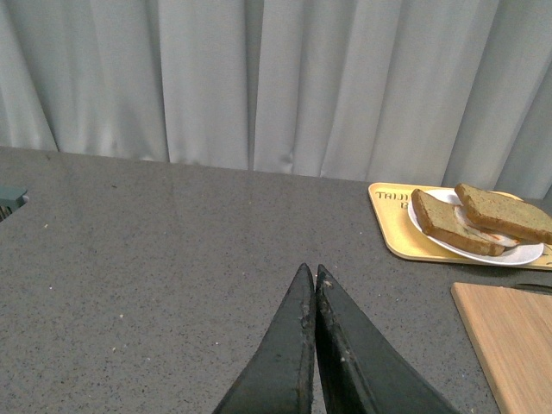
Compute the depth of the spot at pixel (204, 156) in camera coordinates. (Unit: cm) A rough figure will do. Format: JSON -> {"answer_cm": 73}
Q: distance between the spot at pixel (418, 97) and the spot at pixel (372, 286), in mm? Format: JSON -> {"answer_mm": 364}
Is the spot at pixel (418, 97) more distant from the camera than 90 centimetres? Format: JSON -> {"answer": false}
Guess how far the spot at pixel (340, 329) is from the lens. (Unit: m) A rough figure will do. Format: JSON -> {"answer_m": 0.07}
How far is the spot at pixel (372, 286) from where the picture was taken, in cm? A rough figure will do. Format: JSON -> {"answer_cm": 47}
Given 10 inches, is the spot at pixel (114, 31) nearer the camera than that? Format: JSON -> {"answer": false}
